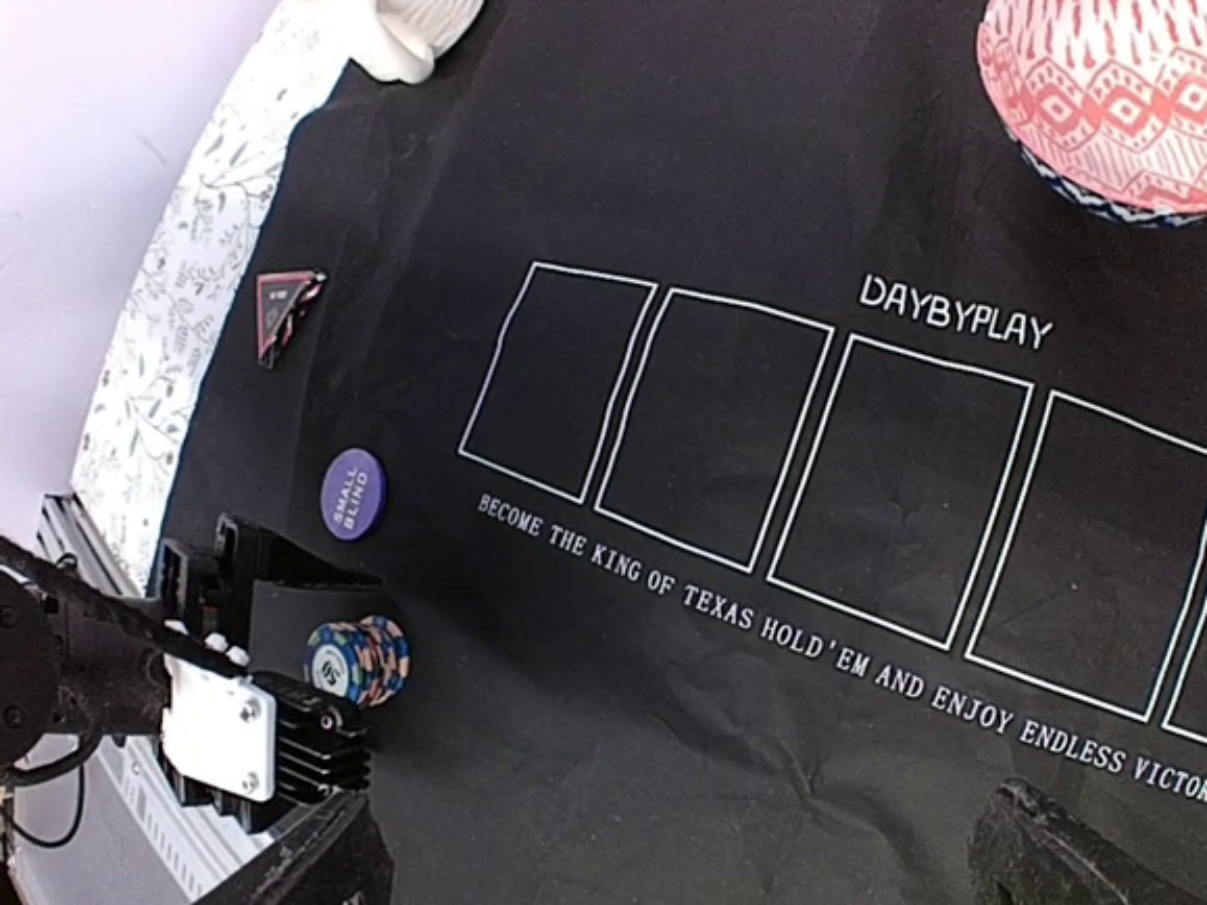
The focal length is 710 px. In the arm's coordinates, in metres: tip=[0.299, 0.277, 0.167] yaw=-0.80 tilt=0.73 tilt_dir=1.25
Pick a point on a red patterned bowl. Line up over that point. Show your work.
Red patterned bowl: pixel (1141, 88)
Spot straight below the gripper: (851, 698)
Gap right in the picture ≈ 0.146 m
Gap up in the picture ≈ 0.218 m
Picture right, in the arm's axes = (cos(yaw), sin(yaw)) = (cos(-0.80), sin(-0.80)) = (0.697, -0.717)
Picture up, in the arm's axes = (-sin(yaw), cos(yaw)) = (0.717, 0.697)
Move = gap right × picture right + gap up × picture up = 0.146 × (0.697, -0.717) + 0.218 × (0.717, 0.697) = (0.258, 0.047) m
Target = tip + move = (0.299, 0.277) + (0.258, 0.047) = (0.557, 0.324) m
Distance to move = √(0.258² + 0.047²) = 0.262 m
Lined up already (within 0.02 m)? 0.262 ≥ 0.02, so no
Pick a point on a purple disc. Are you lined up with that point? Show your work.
Purple disc: pixel (355, 480)
Spot straight below the gripper: (851, 698)
Gap right in the picture ≈ -0.238 m
Gap up in the picture ≈ 0.099 m
Picture right, in the arm's axes = (cos(yaw), sin(yaw)) = (cos(-0.80), sin(-0.80)) = (0.697, -0.717)
Picture up, in the arm's axes = (-sin(yaw), cos(yaw)) = (0.717, 0.697)
Move = gap right × picture right + gap up × picture up = -0.238 × (0.697, -0.717) + 0.099 × (0.717, 0.697) = (-0.095, 0.240) m
Target = tip + move = (0.299, 0.277) + (-0.095, 0.240) = (0.204, 0.517) m
Distance to move = √((-0.095)² + 0.240²) = 0.258 m
Lined up (within 0.02 m)? 0.258 ≥ 0.02, so no
